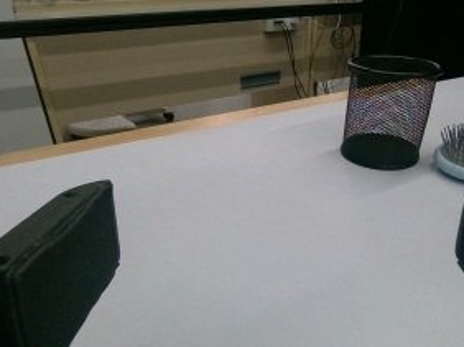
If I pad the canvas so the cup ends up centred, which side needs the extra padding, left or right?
Right.
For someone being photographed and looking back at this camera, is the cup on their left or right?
Left.
